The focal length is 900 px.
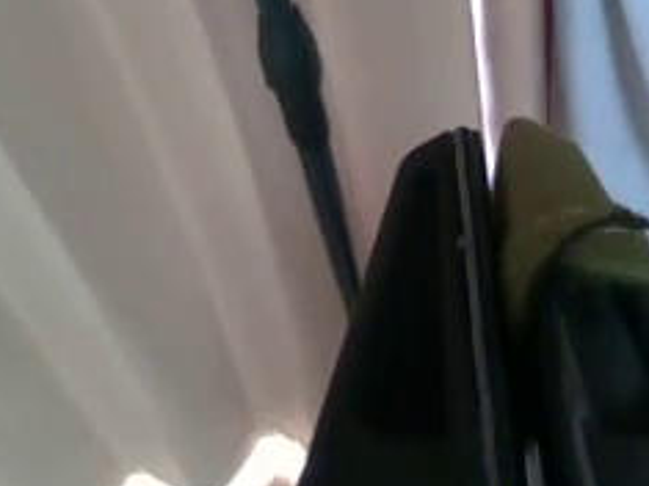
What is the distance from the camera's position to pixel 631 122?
733 millimetres

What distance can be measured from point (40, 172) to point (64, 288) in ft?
0.458

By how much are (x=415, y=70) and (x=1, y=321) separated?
16.82 inches

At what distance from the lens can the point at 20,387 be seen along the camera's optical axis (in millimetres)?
902

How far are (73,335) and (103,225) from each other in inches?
5.76

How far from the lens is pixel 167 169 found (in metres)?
0.709

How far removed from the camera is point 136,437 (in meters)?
1.002

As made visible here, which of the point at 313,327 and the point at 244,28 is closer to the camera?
the point at 244,28

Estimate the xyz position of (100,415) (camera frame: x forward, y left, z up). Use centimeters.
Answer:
(95.7, 22.3, -17.5)

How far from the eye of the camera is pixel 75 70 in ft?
2.056

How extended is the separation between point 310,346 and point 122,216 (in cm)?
27.1

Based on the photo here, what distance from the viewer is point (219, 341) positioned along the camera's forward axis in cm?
89.9

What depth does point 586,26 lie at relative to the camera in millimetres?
677

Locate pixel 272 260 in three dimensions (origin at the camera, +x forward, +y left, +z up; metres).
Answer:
(0.806, 0.042, -0.015)

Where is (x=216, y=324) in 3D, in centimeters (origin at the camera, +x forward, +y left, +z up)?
(88.0, 9.8, -7.6)

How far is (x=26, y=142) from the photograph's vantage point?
664mm

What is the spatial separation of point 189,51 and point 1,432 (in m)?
0.523

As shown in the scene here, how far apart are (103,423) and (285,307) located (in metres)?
0.254

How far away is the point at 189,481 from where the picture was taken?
43.35 inches
